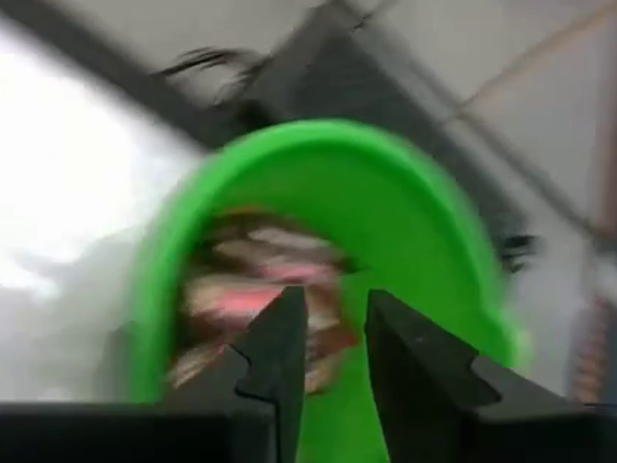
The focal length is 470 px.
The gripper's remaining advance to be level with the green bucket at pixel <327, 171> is 10.9 centimetres.
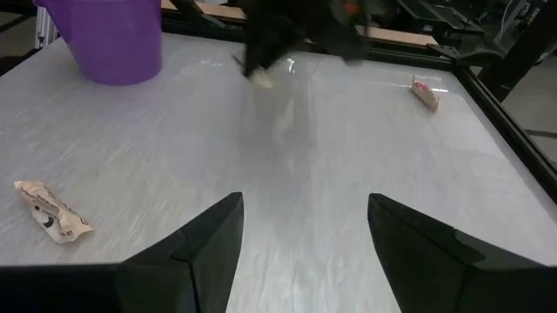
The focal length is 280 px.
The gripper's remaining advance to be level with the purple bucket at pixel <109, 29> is 26.4 centimetres.
